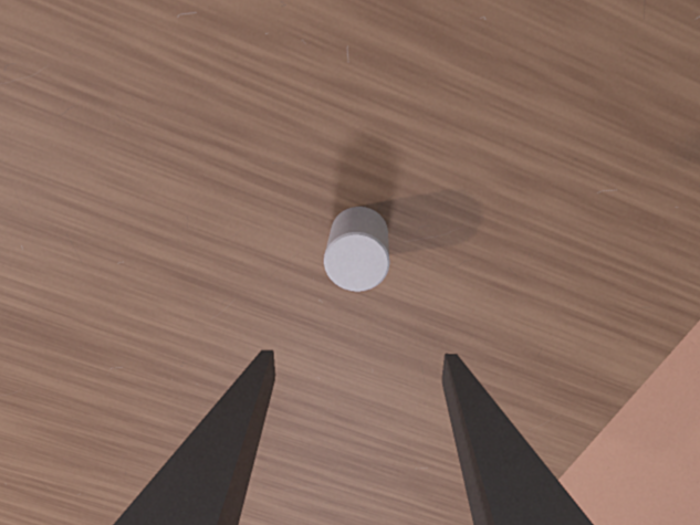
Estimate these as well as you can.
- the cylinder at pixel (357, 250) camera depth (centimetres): 21
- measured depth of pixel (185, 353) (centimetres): 28
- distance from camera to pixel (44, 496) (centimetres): 35
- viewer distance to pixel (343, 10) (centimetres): 20
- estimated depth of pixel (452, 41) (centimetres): 20
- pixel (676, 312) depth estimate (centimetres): 25
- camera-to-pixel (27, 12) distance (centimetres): 20
